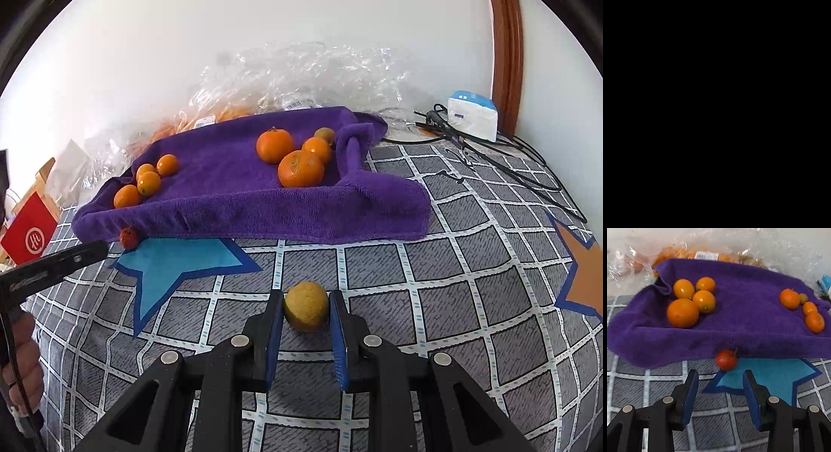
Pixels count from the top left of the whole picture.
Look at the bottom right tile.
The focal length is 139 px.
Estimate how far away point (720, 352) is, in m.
0.147
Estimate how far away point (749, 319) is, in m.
0.206
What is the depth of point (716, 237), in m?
0.304
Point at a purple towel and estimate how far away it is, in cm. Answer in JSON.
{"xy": [745, 325], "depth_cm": 19.6}
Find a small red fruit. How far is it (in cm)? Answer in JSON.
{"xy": [726, 359], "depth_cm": 14.1}
